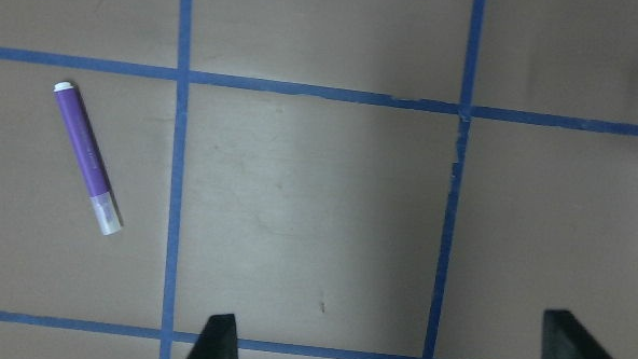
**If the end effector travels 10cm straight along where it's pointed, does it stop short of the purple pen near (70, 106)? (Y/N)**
Y

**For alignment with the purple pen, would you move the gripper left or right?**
Left

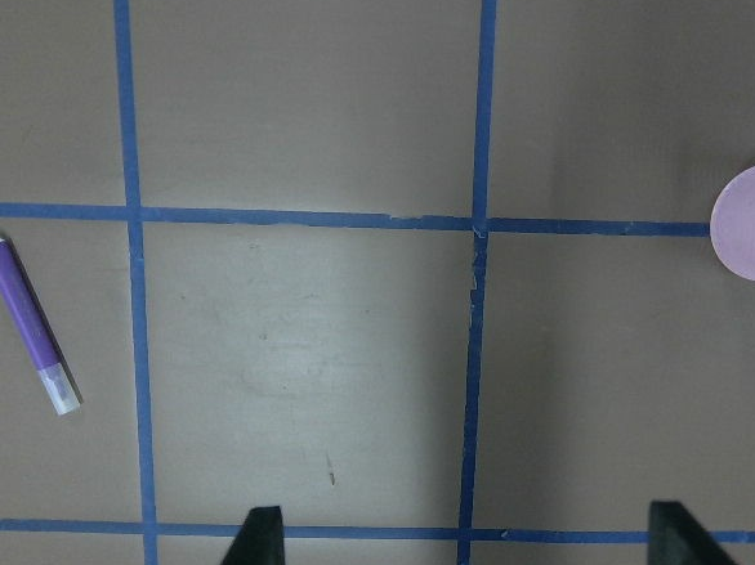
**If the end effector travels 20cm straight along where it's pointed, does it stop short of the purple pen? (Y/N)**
Y

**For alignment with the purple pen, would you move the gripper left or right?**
Left

